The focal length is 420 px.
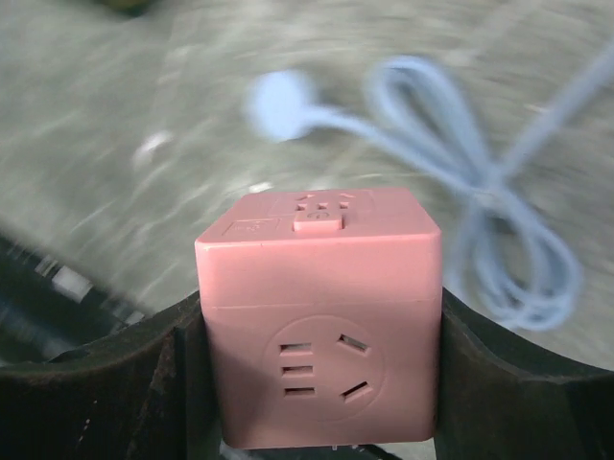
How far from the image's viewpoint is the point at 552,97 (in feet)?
0.70

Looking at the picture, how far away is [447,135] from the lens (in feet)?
0.76

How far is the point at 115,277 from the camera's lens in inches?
13.27

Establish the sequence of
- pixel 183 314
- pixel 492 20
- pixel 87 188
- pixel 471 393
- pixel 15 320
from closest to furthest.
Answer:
pixel 471 393
pixel 183 314
pixel 492 20
pixel 87 188
pixel 15 320

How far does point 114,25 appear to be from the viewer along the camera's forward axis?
0.28 metres

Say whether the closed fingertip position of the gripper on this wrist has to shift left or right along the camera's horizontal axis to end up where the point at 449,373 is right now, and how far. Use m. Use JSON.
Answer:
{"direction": "right", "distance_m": 0.025}

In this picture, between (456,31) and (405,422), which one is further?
(456,31)

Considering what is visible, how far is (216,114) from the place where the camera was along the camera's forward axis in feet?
0.91

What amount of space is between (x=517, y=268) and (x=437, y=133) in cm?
9.5

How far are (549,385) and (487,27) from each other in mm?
221

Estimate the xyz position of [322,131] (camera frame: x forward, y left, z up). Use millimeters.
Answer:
(258, -10, 61)

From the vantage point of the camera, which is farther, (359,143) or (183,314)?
(359,143)

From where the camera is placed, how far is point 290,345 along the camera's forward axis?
103mm

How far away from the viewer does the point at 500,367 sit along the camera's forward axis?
6.6 cm

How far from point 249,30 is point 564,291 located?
0.24 m

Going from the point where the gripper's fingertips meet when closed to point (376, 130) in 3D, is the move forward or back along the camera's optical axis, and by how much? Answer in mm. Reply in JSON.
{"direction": "forward", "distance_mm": 66}

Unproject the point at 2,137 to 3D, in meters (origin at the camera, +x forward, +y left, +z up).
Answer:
(0.335, 0.229, 0.070)

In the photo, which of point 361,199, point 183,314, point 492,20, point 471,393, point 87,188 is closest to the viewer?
point 471,393

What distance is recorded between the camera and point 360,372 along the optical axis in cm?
10.2

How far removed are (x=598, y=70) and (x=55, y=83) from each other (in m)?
0.35

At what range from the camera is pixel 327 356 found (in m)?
0.10

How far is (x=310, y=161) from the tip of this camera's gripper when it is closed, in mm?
131

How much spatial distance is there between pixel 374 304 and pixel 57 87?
0.31 meters

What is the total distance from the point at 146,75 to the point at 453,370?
272mm

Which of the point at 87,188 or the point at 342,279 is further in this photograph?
the point at 87,188

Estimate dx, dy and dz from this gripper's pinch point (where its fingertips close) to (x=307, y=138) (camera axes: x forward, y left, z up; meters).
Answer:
(0.113, 0.008, 0.075)

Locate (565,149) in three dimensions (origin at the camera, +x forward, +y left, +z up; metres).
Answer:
(0.217, -0.144, 0.045)
